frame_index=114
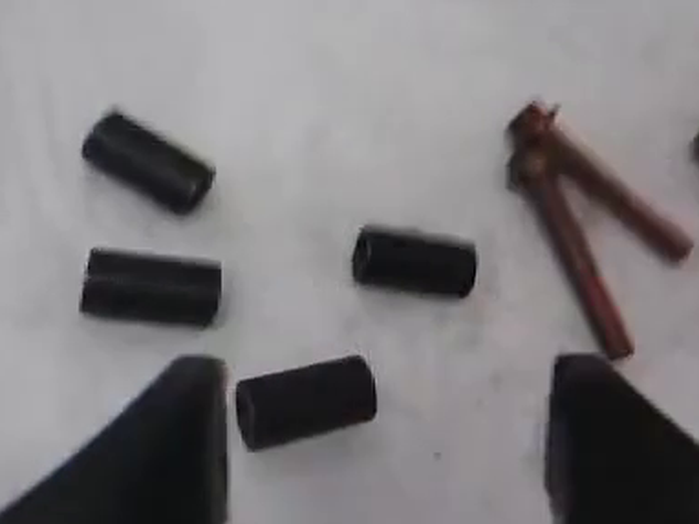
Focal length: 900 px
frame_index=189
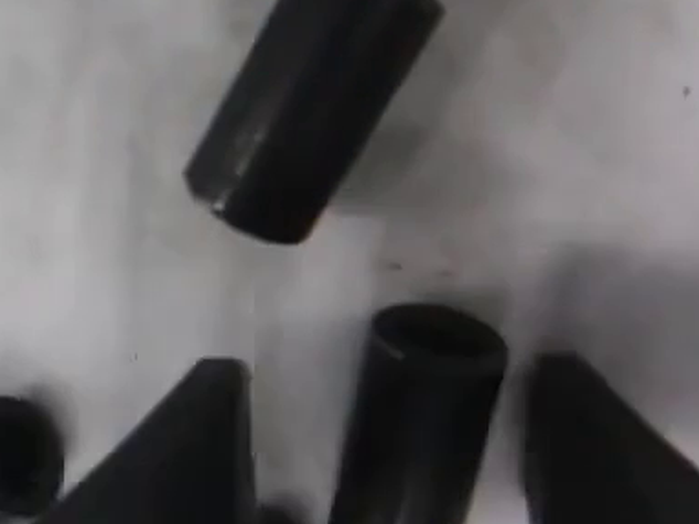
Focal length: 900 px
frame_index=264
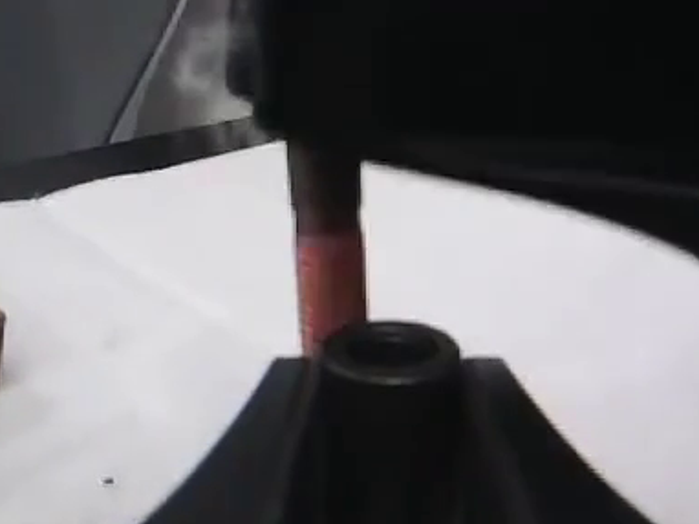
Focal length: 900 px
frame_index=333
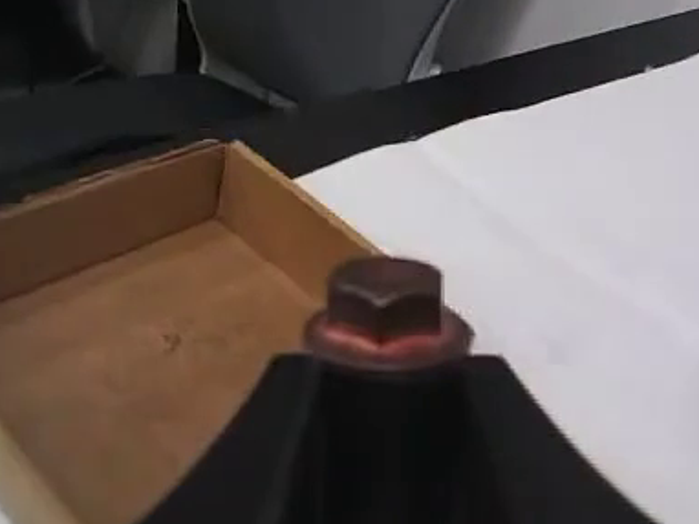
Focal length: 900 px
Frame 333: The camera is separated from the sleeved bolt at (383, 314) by 10.5 centimeters.
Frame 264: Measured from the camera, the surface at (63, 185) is 62.3 centimeters away.
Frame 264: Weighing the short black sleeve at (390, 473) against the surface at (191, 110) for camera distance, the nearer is the short black sleeve at (390, 473).
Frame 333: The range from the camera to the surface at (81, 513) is 30.0 centimeters.
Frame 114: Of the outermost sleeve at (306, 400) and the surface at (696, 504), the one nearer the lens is the surface at (696, 504).
